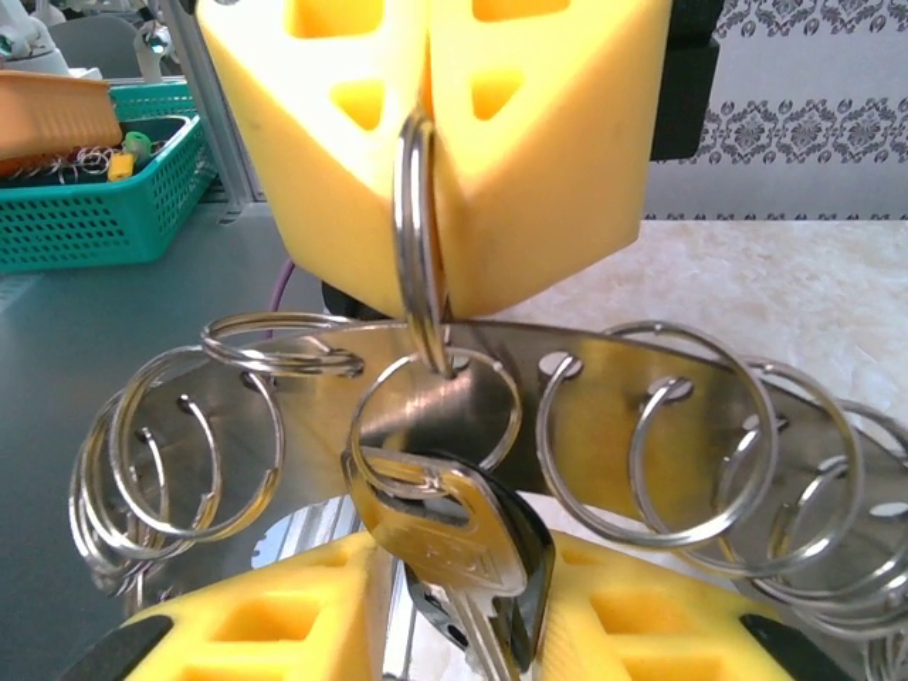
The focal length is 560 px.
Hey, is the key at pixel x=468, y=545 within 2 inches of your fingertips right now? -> Yes
